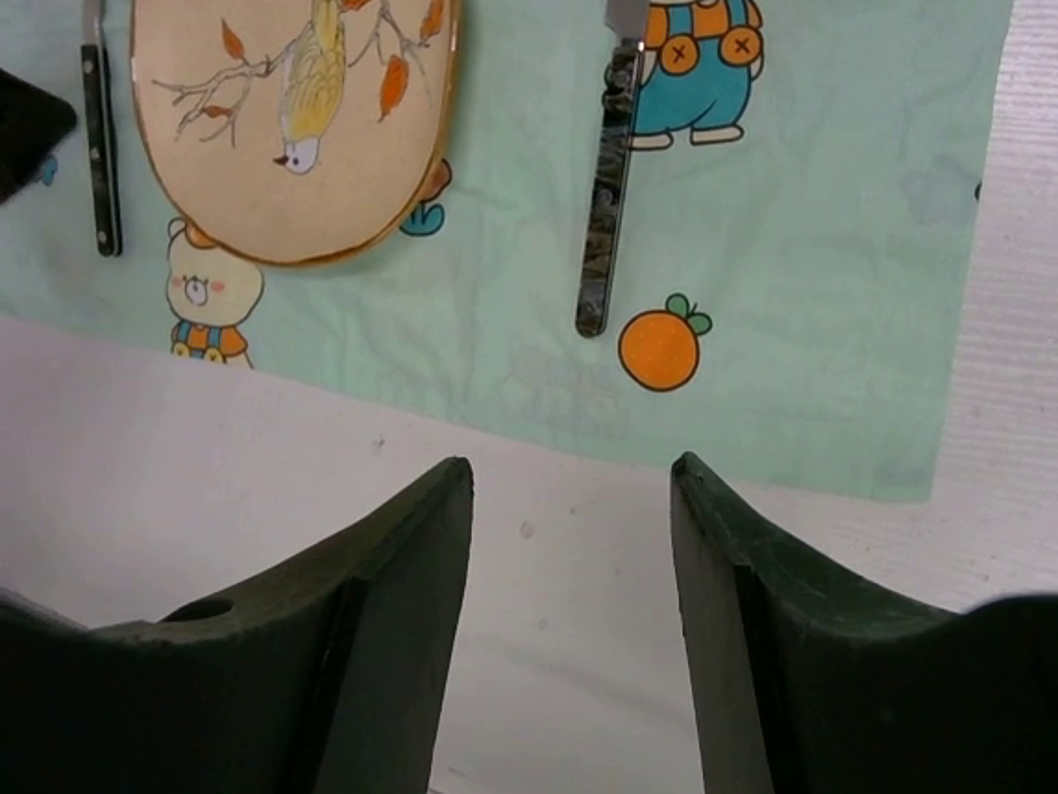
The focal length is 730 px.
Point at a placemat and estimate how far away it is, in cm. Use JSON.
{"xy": [816, 119], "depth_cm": 26.5}
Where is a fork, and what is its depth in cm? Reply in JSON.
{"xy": [100, 95], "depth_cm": 40.3}
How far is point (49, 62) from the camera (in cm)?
42.2
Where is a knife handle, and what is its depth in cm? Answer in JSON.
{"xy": [622, 76], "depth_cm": 28.5}
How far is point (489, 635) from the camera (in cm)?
35.6
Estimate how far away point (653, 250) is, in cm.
29.5
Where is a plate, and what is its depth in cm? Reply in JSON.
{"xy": [293, 45], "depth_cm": 34.2}
